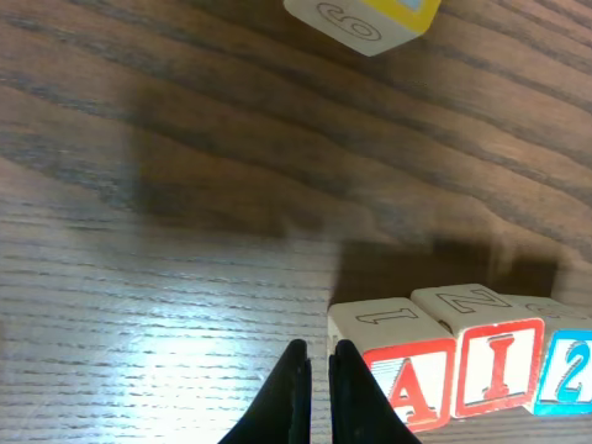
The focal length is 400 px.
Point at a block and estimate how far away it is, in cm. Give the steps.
Location: (496, 328)
Endpoints: (472, 285), (499, 409)
Apparent span = √((499 - 472)² + (409 - 285)²) = 127 px
Physical span ≈ 3.9 cm
Distance = focal length × physical span / apparent span = 400 × 3.9 / 127 = 12.3 cm
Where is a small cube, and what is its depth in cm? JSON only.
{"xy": [373, 25], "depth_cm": 9.5}
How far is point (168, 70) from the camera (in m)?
0.105
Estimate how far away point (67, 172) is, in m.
0.103
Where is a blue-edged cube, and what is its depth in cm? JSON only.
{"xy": [581, 347], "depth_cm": 12.6}
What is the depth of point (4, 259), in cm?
10.4
